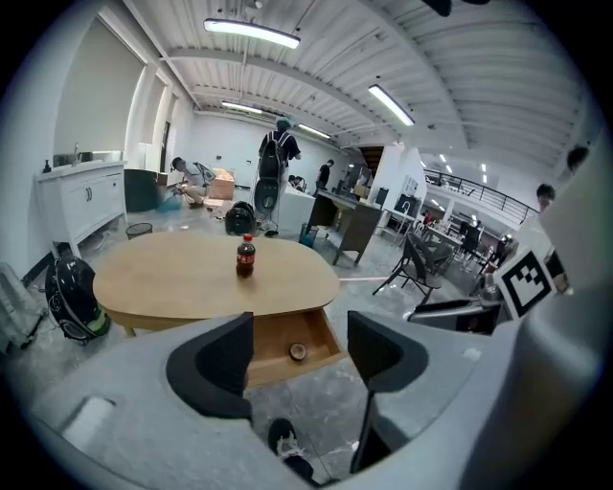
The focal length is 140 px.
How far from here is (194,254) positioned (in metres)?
0.530

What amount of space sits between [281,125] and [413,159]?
4.199 m

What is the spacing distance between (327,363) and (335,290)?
10.95 inches

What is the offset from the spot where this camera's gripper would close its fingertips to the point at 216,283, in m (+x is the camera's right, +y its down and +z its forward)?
(-0.297, 0.085, 0.329)

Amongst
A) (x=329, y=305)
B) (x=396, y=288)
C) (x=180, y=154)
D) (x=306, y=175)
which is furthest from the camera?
(x=306, y=175)

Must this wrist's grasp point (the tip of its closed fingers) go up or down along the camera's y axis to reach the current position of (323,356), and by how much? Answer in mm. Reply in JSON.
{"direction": "down", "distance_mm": 339}

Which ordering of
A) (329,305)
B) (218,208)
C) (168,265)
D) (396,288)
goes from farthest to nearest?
1. (218,208)
2. (396,288)
3. (329,305)
4. (168,265)

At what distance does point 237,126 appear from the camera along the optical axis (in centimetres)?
377.5

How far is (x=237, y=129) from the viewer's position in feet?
12.541

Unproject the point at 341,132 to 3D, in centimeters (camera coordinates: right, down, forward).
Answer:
(127.8, -365.7, 402.9)

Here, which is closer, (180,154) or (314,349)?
(314,349)

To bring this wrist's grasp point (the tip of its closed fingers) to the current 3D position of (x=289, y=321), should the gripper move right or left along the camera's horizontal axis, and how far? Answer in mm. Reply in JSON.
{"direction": "left", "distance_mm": 58}

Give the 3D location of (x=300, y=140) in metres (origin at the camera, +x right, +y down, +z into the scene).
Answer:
(-0.089, -3.745, 4.628)

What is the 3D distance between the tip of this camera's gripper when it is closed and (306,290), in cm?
44.5

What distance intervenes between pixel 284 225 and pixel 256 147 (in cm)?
373.6

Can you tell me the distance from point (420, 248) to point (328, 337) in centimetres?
146.0

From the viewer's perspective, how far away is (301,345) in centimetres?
42.5

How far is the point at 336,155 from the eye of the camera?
17.187 ft

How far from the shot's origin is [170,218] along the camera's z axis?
1665 mm

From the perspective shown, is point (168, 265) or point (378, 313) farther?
point (378, 313)

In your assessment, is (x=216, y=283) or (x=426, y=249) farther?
(x=426, y=249)

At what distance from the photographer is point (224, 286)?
43.7 cm

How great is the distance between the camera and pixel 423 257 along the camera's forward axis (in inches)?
52.30

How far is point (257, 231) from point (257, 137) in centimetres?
415.0

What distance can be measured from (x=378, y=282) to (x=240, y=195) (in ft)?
13.092

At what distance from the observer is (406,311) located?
1216 mm

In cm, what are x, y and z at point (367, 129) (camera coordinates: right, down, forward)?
(197.5, -347.8, 355.7)
